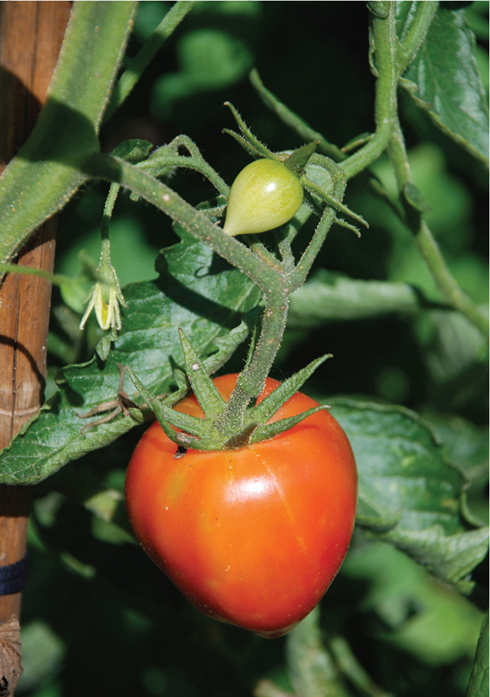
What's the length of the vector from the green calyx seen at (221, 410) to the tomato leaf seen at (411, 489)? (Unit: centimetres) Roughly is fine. About 11 centimetres apart.
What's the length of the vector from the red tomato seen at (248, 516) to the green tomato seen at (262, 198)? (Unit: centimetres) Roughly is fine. About 8 centimetres apart.
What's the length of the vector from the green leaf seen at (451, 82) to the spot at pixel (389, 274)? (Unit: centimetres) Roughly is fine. About 12 centimetres apart.
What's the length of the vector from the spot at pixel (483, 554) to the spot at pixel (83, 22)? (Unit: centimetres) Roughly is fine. About 22 centimetres apart.
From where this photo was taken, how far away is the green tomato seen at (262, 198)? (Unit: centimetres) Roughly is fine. Its depth is about 23 centimetres.
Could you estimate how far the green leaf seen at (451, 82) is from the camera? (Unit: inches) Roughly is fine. 13 inches.
